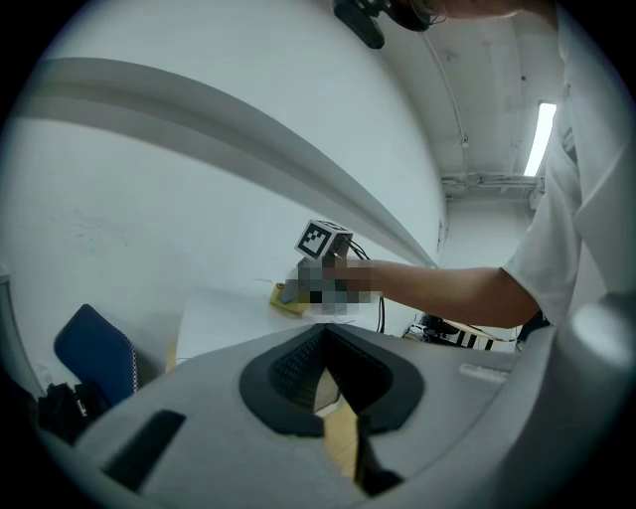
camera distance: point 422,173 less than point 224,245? No.
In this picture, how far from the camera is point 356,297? 24.1 centimeters.
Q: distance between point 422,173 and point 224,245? 182.4 centimeters.
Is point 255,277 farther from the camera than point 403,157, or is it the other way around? Point 403,157.
